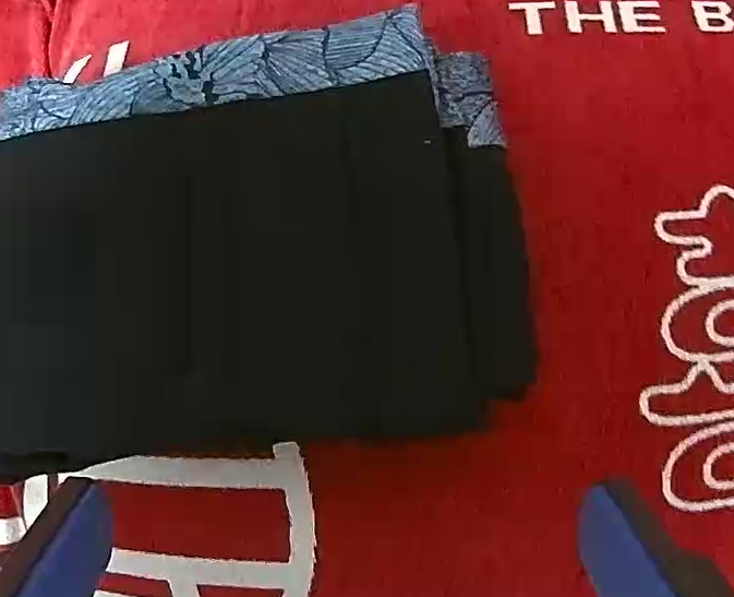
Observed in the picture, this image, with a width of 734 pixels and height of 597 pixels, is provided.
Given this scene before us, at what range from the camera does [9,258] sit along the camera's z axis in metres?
0.345

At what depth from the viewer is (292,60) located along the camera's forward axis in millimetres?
318

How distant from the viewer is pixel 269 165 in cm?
32.6

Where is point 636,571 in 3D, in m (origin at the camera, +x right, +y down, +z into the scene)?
(0.041, 0.041, 0.089)

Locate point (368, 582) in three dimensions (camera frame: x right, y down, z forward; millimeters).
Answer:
(1, 157, 348)

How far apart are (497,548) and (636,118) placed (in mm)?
258

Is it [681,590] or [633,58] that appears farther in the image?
[633,58]

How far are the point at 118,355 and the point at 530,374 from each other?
0.203 m

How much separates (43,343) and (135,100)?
0.458ft

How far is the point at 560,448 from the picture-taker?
13.26 inches

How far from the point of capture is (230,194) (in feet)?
1.094

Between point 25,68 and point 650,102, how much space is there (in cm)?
44.9

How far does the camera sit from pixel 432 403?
29.2 cm

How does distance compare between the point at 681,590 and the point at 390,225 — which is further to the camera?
the point at 390,225

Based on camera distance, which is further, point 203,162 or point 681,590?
point 203,162

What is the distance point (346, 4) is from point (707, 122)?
0.792 ft

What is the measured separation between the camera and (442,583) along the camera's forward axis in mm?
344

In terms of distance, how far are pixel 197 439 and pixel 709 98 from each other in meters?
0.353

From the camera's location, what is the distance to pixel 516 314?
301 mm

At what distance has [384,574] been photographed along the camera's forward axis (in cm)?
34.6

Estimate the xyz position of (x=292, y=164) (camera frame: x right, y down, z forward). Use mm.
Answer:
(-36, -66, 324)
